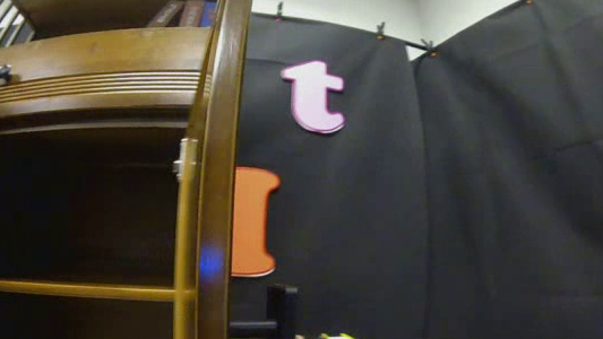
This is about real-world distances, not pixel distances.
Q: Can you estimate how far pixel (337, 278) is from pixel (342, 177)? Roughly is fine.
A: It's about 33 centimetres.
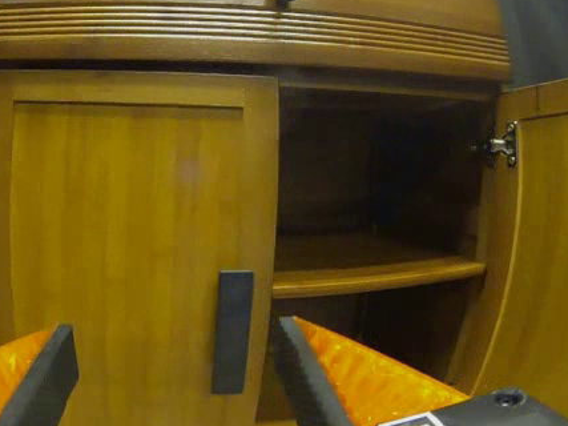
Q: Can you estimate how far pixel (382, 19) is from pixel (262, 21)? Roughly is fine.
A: It's about 13 centimetres.
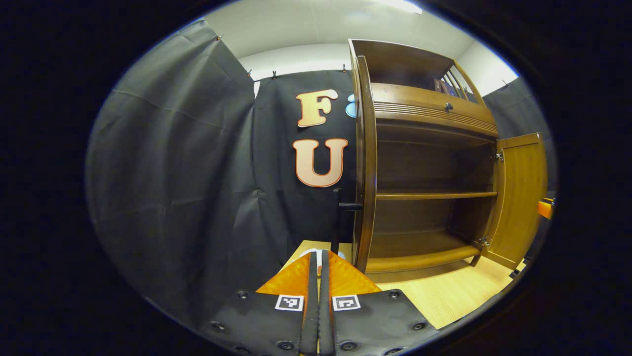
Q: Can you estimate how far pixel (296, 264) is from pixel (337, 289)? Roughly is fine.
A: It's about 4 centimetres.
